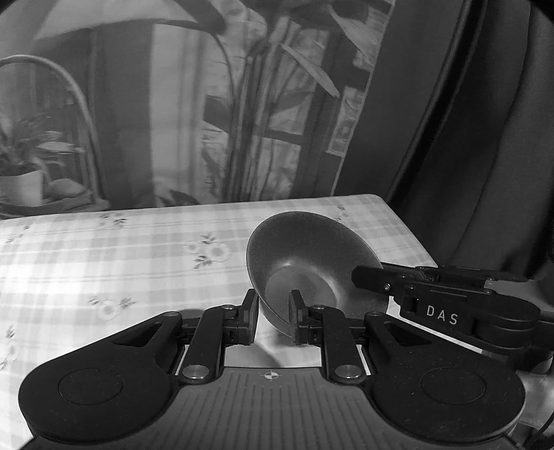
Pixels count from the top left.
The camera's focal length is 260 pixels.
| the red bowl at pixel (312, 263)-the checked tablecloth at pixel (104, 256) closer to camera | red bowl |
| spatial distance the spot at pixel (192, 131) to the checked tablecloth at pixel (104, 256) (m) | 0.24 |
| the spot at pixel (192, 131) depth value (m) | 0.39 |
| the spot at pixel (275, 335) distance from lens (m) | 0.26 |
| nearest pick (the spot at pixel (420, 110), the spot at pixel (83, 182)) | spot at pixel (83, 182) |
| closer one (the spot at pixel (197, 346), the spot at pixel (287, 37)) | spot at pixel (197, 346) |
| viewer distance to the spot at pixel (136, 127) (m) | 0.36 |
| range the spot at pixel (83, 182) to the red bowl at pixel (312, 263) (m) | 0.45 |
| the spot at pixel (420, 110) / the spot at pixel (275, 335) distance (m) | 0.54 |
